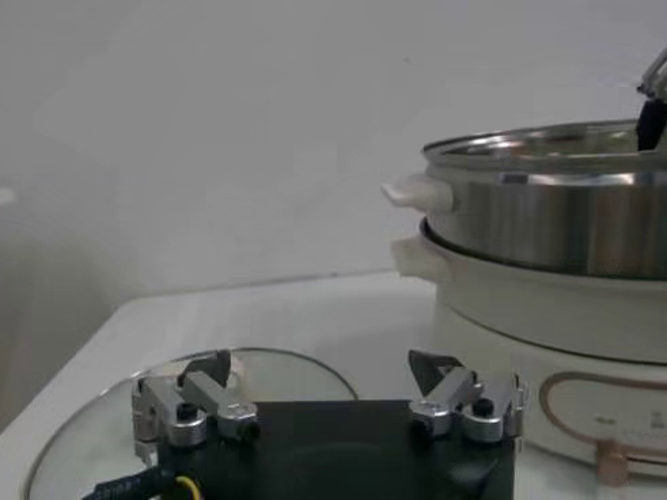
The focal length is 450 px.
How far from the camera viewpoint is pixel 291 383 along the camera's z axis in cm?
44.8

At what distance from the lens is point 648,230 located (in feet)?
0.844

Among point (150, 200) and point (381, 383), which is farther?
point (150, 200)

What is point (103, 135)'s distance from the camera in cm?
66.1

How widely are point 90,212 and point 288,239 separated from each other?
0.324 m

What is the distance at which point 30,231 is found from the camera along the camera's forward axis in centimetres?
69.0

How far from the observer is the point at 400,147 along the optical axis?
701 millimetres

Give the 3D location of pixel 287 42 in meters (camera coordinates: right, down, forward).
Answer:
(-0.068, -0.301, 0.648)

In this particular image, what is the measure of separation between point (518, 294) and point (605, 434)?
0.102 metres

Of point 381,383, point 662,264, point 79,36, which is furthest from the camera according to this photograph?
point 79,36

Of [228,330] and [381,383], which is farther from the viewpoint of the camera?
[228,330]

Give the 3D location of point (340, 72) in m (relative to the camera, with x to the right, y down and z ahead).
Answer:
(0.009, -0.262, 0.664)

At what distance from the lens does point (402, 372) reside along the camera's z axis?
18.12 inches

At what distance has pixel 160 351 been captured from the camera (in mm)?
538

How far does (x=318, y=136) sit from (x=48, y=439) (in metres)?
0.518

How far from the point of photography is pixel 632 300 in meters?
0.271

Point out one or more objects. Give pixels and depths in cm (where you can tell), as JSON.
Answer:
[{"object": "cover", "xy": [124, 415]}, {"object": "steamer", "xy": [579, 231], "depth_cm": 27.5}]

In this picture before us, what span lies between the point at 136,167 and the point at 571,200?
612 mm
